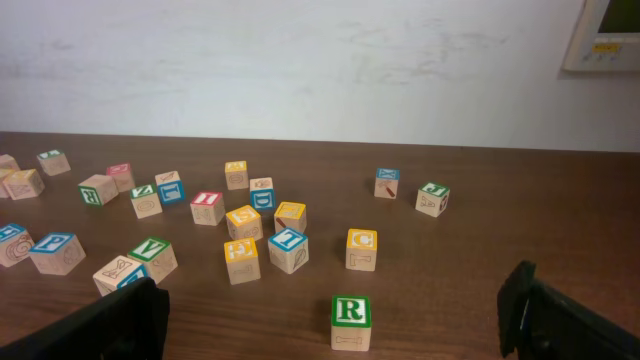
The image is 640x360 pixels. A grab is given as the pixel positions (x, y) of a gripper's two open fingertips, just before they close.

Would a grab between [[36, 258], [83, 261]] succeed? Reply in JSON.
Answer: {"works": true}

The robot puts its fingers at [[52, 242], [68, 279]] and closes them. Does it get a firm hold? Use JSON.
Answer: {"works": true}

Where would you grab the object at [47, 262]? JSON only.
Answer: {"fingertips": [[34, 287], [94, 237]]}

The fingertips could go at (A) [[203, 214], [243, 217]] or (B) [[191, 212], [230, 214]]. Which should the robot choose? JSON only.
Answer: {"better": "B", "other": "finger_hits_object"}

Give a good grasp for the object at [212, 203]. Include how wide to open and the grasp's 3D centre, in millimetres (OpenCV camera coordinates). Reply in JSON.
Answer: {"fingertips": [[190, 212], [230, 215]], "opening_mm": 54, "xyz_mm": [-136, 45, 414]}

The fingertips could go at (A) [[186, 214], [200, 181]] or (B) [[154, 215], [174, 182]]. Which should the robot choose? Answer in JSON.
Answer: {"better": "B", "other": "misses"}

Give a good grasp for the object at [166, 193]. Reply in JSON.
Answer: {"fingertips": [[130, 216], [189, 188]]}

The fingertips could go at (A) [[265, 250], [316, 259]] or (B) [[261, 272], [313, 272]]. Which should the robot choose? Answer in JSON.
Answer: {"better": "A", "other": "slips"}

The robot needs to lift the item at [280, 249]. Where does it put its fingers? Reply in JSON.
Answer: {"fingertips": [[264, 255], [314, 255]]}

